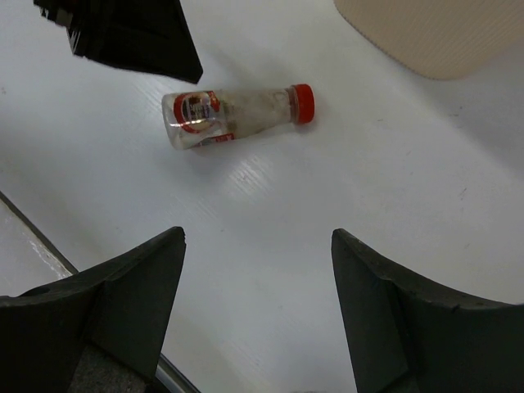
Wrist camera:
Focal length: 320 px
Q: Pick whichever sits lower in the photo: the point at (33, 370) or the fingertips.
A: the point at (33, 370)
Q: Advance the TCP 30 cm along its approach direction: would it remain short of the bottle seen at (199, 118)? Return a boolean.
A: false
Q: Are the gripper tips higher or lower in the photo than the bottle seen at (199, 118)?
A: lower
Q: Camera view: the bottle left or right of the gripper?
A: left
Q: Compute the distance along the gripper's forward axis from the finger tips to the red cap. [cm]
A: approximately 20.5 cm
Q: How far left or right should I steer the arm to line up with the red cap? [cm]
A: right by 4.0 cm
